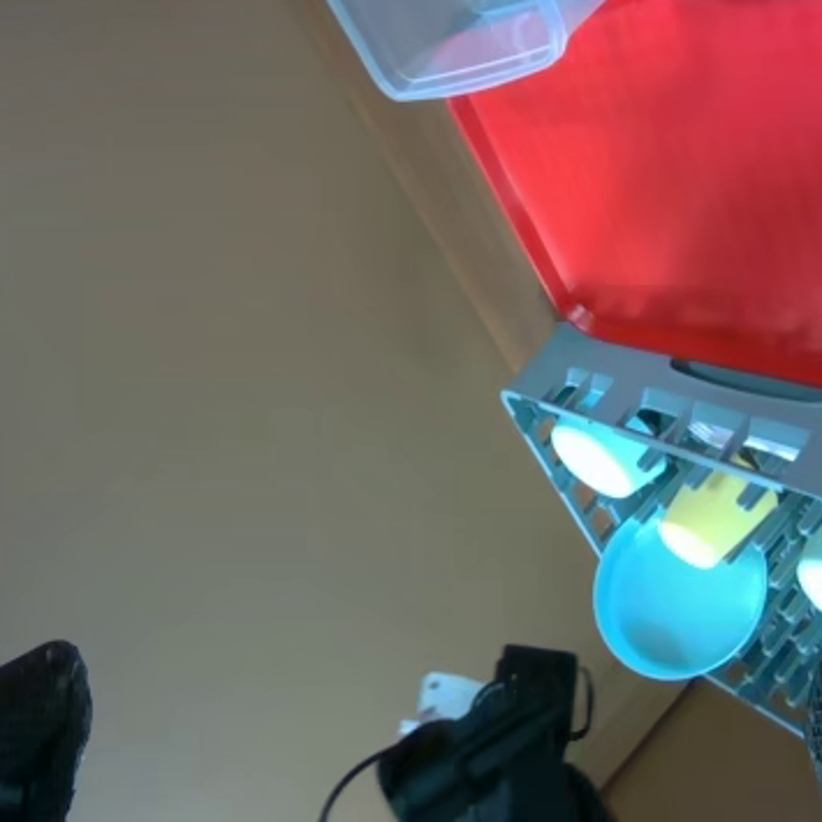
(1) is the red tray seen at (760, 160) on the gripper's right side
Return a boolean.
Solution: true
(2) wrist camera vertical offset from the gripper axis to the red tray seen at (760, 160)
Give it in mm. No need to be exact.
Solution: up by 16mm
(3) how far forward along the approach axis is the red tray seen at (760, 160) relative to the finger tips
Give it in mm. No need to be exact.
Solution: 401mm
